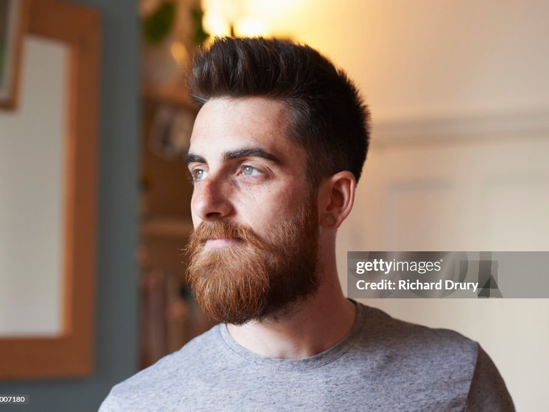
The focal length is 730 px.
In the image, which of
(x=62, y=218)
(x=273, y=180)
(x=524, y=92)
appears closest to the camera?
(x=273, y=180)

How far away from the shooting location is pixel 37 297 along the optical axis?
82.0 inches

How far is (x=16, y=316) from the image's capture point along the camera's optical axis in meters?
2.03

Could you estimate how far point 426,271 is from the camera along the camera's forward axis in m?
1.42

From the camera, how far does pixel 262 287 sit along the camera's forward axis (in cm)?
109

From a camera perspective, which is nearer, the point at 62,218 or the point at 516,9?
the point at 62,218

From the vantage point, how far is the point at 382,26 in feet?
11.1

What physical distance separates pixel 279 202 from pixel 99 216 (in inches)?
50.5

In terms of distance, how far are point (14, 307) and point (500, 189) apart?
6.55ft

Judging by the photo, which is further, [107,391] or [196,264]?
[107,391]

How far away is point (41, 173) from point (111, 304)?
1.50ft

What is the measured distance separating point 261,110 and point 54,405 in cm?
132

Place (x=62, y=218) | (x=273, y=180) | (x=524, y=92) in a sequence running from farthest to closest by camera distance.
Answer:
(x=524, y=92)
(x=62, y=218)
(x=273, y=180)

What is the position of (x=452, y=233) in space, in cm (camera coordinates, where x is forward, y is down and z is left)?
(316, 12, -77)

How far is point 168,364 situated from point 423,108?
2.28 meters

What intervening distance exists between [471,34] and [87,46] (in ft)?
5.59

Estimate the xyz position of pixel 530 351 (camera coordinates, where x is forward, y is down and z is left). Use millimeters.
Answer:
(2975, 592, -1043)

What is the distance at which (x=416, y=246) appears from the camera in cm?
323

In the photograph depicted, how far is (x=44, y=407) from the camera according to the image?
2.05 m

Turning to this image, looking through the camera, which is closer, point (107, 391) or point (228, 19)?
point (107, 391)

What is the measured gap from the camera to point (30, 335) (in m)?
2.06

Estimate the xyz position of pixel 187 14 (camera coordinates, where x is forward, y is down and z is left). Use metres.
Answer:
(3.38, -0.88, 0.40)

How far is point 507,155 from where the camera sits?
10.2 ft
